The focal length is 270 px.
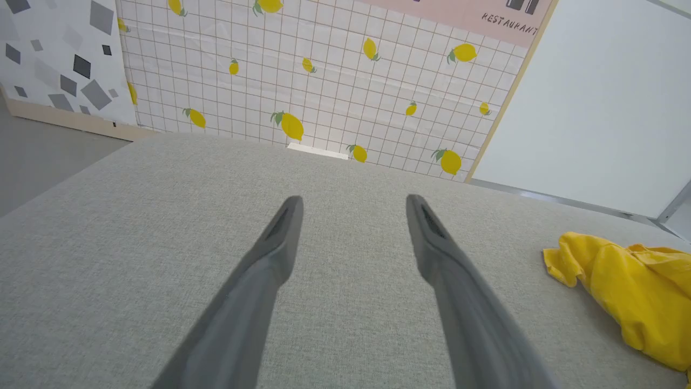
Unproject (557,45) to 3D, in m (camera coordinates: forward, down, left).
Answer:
(0.863, -0.472, -0.731)

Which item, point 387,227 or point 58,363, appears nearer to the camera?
point 58,363

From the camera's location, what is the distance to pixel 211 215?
10.54 inches

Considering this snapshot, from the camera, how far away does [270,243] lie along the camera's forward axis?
8.5 cm

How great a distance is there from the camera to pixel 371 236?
0.280 metres

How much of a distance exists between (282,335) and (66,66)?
3.997 feet

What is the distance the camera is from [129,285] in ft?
0.635

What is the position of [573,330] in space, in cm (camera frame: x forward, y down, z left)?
(22.6, 13.2, -20.9)

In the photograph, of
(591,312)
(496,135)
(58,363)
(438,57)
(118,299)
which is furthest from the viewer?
(496,135)

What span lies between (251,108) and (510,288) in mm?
878

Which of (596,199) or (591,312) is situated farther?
(596,199)

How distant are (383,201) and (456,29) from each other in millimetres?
677

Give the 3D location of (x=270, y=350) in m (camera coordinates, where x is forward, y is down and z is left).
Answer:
(0.173, 0.111, 0.048)

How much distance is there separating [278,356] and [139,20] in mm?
1024

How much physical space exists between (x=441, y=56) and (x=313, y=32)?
0.388 metres

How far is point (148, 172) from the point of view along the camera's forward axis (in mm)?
317

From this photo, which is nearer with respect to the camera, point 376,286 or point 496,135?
point 376,286

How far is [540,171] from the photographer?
43.71 inches

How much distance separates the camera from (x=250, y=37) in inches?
30.85

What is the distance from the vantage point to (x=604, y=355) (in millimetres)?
210

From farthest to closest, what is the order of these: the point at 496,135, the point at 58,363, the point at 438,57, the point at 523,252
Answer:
the point at 496,135
the point at 438,57
the point at 523,252
the point at 58,363

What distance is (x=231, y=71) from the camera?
83.7 cm

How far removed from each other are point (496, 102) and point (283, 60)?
0.691 meters
